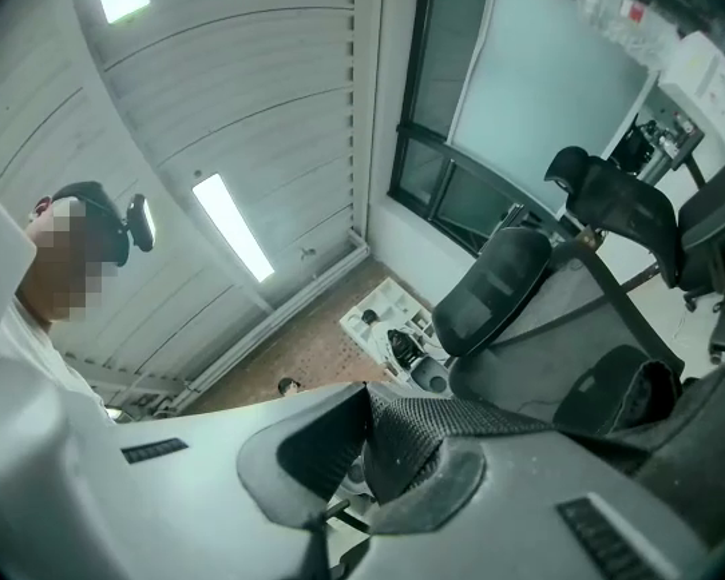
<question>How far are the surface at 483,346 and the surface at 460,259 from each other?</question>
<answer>198 cm</answer>
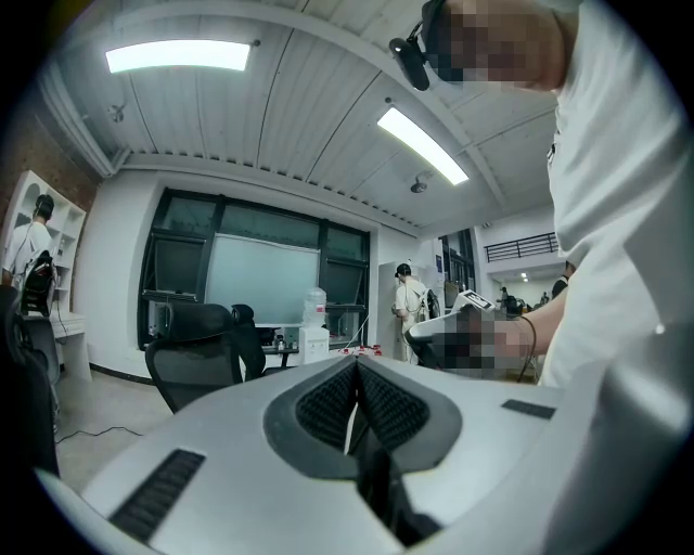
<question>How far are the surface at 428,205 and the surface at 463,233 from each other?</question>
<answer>505 cm</answer>
